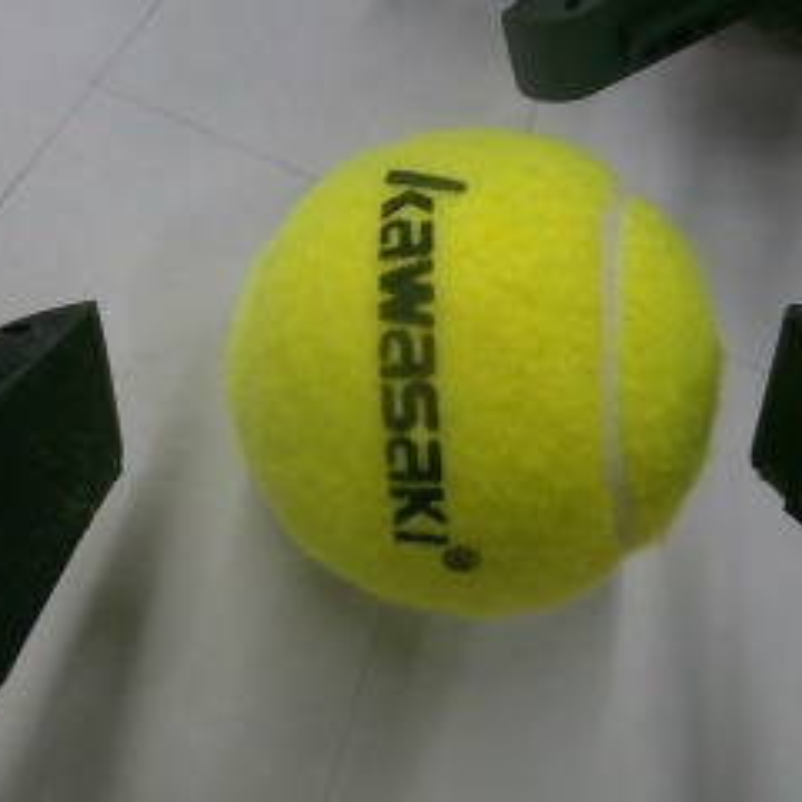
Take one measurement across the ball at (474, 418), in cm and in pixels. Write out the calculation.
Real size ≈ 5.9 cm
Opposite edges: (474, 131), (474, 616)
Apparent size = 616 − 131 = 485 px
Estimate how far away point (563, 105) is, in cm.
19.0
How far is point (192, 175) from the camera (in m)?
0.150
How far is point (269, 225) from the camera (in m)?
0.150
